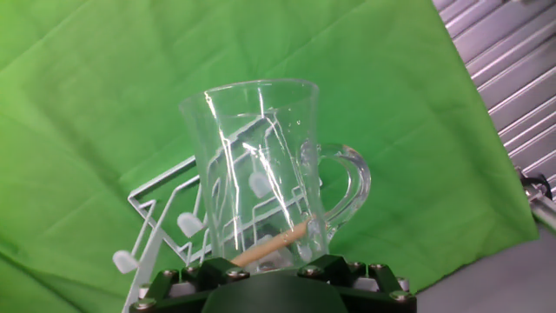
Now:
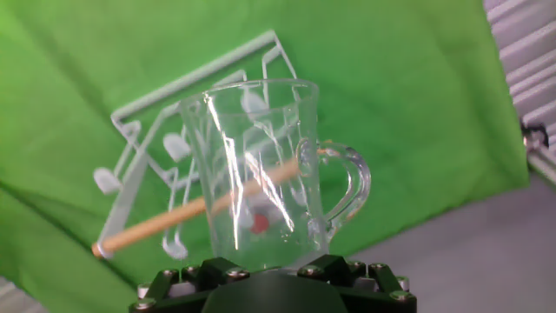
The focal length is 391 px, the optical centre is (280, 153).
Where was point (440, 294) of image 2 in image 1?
out of view
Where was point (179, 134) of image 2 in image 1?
[191, 212]
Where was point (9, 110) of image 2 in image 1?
[36, 196]
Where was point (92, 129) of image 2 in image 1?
[111, 209]
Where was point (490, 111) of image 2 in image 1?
[488, 166]
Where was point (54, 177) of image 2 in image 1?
[74, 259]
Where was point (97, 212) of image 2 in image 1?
[116, 292]
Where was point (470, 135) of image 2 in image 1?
[474, 191]
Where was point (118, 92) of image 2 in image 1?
[135, 173]
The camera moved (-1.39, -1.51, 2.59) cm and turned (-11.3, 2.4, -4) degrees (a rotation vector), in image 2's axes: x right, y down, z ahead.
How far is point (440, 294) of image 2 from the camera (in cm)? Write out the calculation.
Match in image 1: out of view, so can't triangulate
Depth ~ 66.0 cm
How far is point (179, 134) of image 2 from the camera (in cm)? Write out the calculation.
Match in image 1: (191, 212)
Lens distortion: small
With the camera's turn undone = (191, 212) rotated by (11.3, -2.4, 4) degrees = (173, 128)
Parallax in x = 173 - 179 = -6 px, too small to triangulate
Depth ~ 51.3 cm
